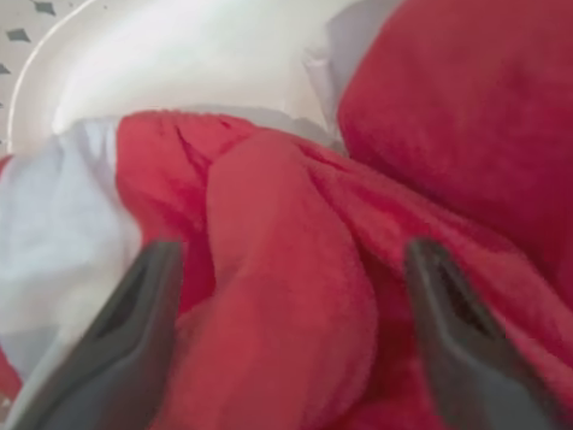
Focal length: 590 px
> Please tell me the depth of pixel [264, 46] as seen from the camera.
Its depth is about 18.5 centimetres.
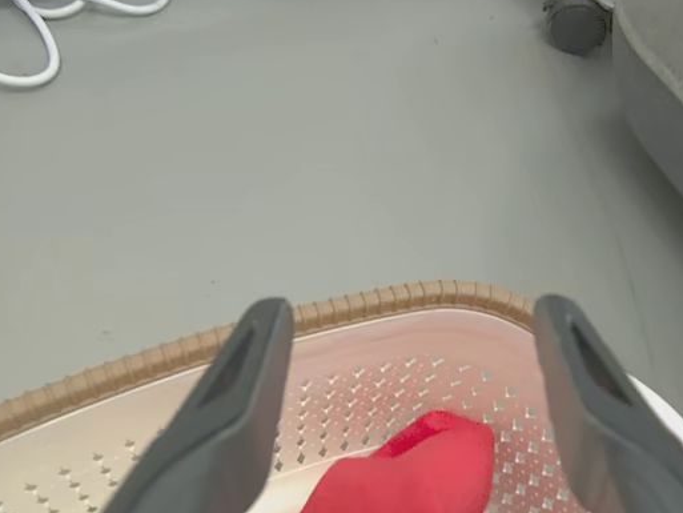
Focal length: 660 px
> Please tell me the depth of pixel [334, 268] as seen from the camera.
Its depth is about 45.8 centimetres.
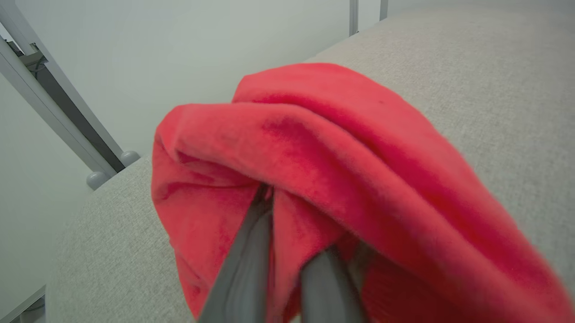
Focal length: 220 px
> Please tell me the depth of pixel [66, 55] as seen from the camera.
Its depth is about 38.1 centimetres.
